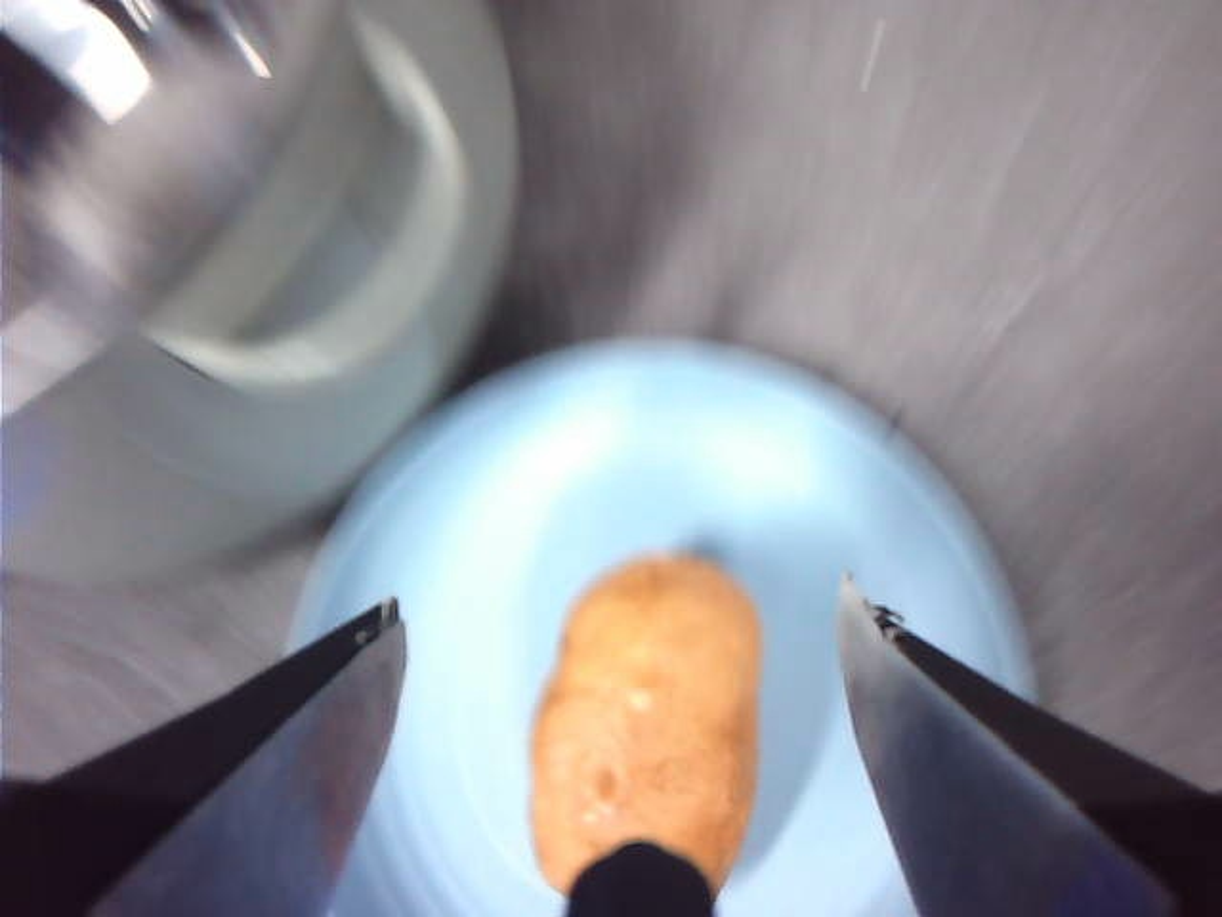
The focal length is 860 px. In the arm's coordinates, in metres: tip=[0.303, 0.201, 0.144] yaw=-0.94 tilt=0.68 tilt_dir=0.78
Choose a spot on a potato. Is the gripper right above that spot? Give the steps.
Potato: pixel (646, 726)
Spot straight below the gripper: (657, 657)
Gap right in the image: about -0.003 m
Gap up in the image: about -0.016 m
Image right, in the arm's axes = (cos(yaw), sin(yaw)) = (cos(-0.94), sin(-0.94)) = (0.590, -0.808)
Image up, in the arm's axes = (-sin(yaw), cos(yaw)) = (0.808, 0.590)
Move = gap right * image right + gap up * image up = -0.003 * (0.590, -0.808) + (-0.016) * (0.808, 0.590) = (-0.015, -0.007) m
New position = tip + move = (0.303, 0.201) + (-0.015, -0.007) = (0.288, 0.194) m
Distance to move = sqrt((-0.015)^2 + (-0.007)^2) = 0.017 m
Lined up (within 0.02 m)? 0.017 < 0.02, so yes
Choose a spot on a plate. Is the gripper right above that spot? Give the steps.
Plate: pixel (592, 457)
Spot straight below the gripper: (657, 657)
Gap right in the image: about -0.024 m
Gap up in the image: about 0.063 m
Image right, in the arm's axes = (cos(yaw), sin(yaw)) = (cos(-0.94), sin(-0.94)) = (0.590, -0.808)
Image up, in the arm's axes = (-sin(yaw), cos(yaw)) = (0.808, 0.590)
Move = gap right * image right + gap up * image up = -0.024 * (0.590, -0.808) + 0.063 * (0.808, 0.590) = (0.037, 0.057) m
New position = tip + move = (0.303, 0.201) + (0.037, 0.057) = (0.340, 0.258) m
Distance to move = sqrt(0.037^2 + 0.057^2) = 0.068 m
Lined up (within 0.02 m)? 0.068 >= 0.02, so no
